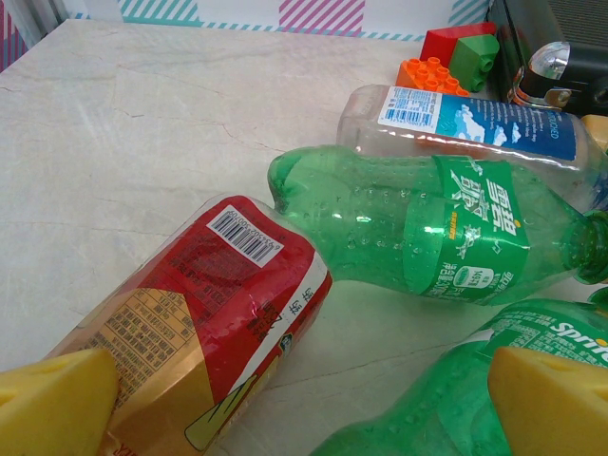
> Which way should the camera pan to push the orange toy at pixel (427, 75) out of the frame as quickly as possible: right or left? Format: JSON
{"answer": "left"}
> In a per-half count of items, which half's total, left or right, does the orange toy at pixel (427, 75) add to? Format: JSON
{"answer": "right"}
